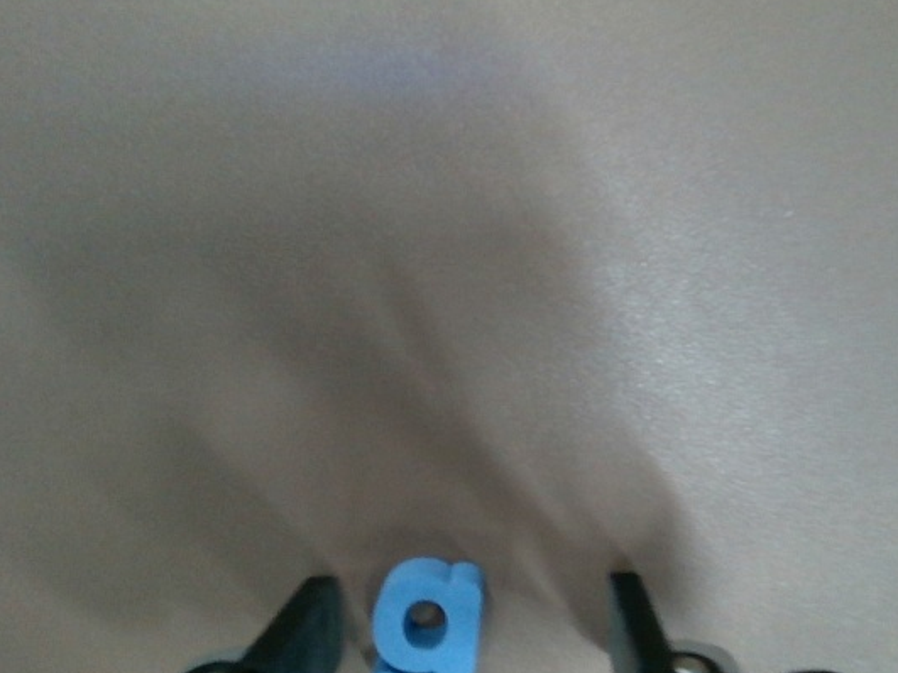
The lateral offset of the small blue foam letter from the gripper fingertips is 9 mm to the left.
